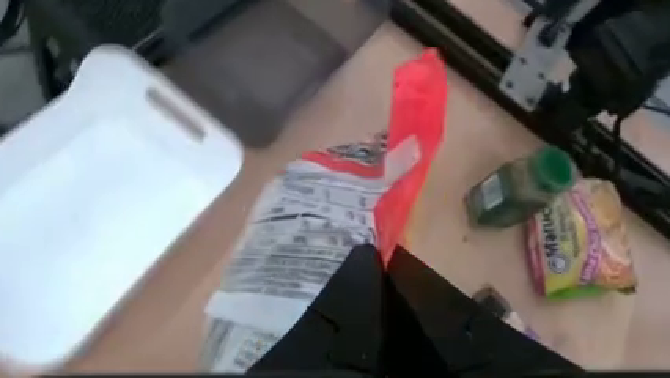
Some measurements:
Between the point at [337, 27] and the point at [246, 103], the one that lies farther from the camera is the point at [337, 27].
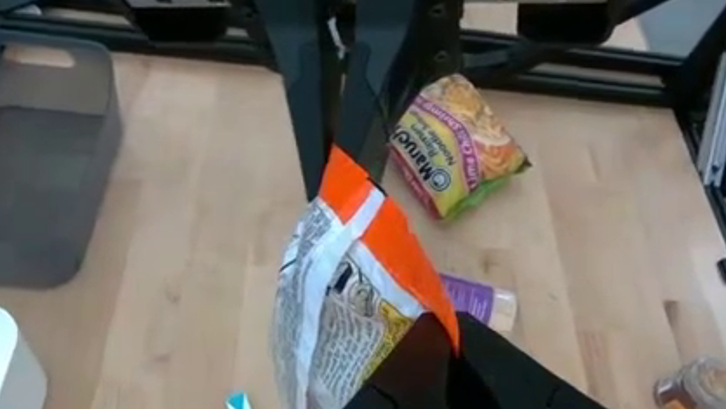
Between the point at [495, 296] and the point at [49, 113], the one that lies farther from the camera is the point at [49, 113].
